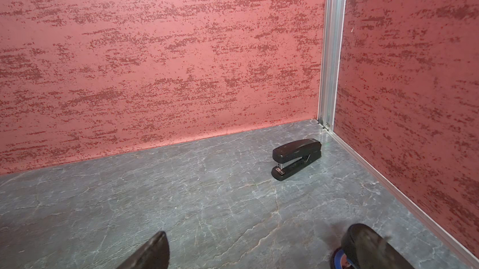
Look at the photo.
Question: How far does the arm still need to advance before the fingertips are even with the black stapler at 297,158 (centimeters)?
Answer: Approximately 22.5 centimetres.

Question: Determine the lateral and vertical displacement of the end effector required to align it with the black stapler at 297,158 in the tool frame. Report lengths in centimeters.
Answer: It's 6.4 centimetres to the right and 9.7 centimetres down.

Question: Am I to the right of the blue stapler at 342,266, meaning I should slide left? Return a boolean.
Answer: False

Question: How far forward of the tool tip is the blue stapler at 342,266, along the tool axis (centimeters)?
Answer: Something like 6.0 centimetres.

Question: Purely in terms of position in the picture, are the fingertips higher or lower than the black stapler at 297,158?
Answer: In the picture, the fingertips appear lower than the black stapler at 297,158.

